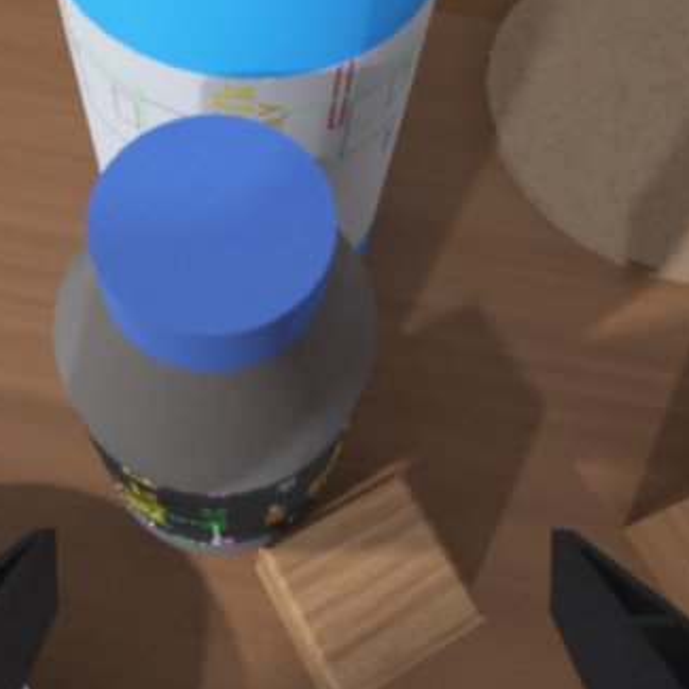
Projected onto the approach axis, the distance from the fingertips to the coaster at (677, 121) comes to 10.8 cm.
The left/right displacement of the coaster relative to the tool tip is 9.8 cm to the right.
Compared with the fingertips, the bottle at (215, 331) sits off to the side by 1.0 cm to the left.
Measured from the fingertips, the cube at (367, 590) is 2.3 cm away.
